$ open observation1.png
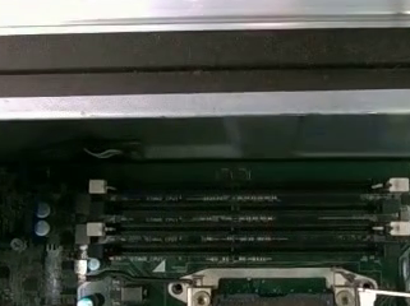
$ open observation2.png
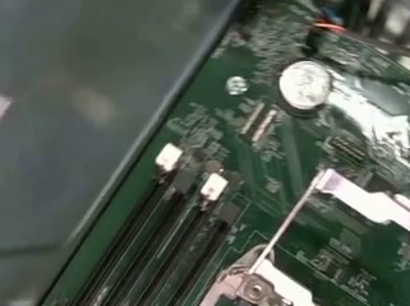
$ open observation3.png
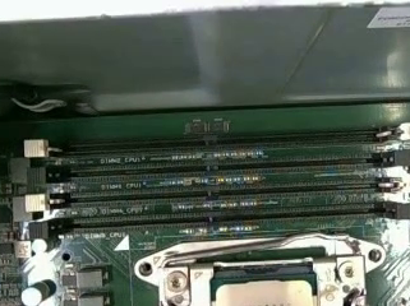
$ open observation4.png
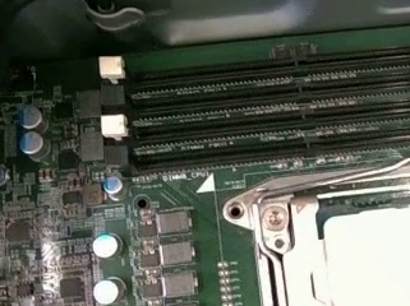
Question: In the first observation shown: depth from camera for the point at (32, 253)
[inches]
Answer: 10.3 inches.

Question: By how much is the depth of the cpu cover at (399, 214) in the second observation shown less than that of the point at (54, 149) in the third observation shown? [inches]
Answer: 2.2 inches.

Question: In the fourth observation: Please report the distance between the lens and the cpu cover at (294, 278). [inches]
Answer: 6.4 inches.

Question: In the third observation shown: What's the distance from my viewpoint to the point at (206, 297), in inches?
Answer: 7.8 inches.

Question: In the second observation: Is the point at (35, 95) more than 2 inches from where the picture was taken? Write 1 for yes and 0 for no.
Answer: 1

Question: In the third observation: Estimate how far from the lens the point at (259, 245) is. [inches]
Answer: 8.0 inches.

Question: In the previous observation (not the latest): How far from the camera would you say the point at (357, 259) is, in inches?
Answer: 7.8 inches.

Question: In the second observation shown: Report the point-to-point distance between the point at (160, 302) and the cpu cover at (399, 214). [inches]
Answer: 3.9 inches.

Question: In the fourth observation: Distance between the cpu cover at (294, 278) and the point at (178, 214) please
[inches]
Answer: 1.7 inches.

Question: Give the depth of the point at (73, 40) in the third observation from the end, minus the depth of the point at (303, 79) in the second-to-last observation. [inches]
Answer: -1.8 inches.

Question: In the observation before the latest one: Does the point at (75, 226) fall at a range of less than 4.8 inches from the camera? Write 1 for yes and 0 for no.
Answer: 0

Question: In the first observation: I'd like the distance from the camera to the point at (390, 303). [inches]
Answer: 9.4 inches.

